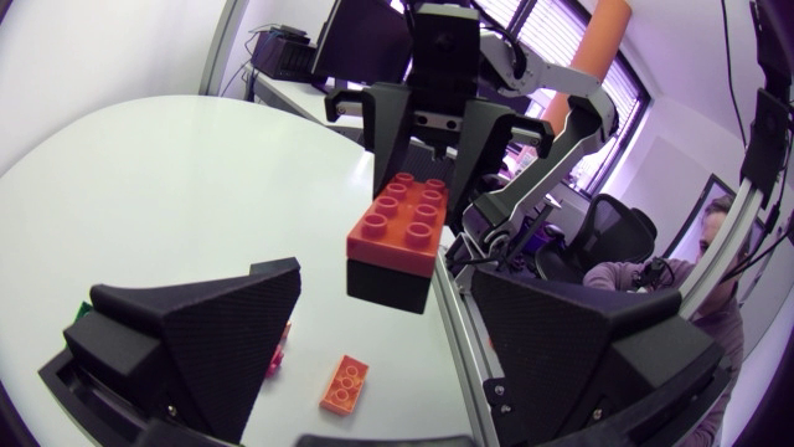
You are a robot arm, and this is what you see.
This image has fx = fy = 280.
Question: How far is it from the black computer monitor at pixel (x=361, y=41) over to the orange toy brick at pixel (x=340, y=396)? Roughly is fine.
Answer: The distance is about 1.30 meters.

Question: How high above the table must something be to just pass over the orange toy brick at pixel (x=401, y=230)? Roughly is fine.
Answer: It reaches 0.25 meters.

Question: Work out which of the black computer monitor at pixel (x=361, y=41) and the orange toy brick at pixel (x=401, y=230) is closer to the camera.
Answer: The orange toy brick is in front.

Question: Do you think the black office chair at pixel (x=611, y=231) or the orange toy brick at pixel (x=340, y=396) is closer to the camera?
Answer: That's the orange toy brick.

